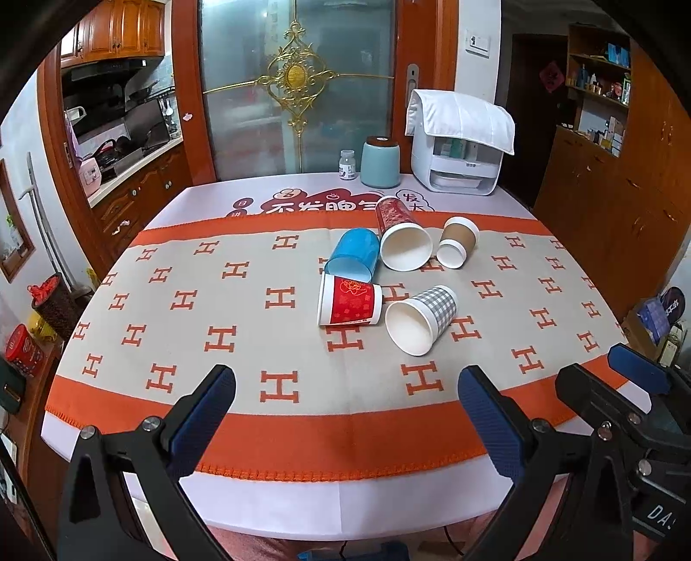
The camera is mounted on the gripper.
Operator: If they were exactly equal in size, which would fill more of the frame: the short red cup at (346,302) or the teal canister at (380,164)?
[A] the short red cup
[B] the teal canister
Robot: A
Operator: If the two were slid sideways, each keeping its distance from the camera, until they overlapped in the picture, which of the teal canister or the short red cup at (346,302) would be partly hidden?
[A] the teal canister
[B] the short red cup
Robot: A
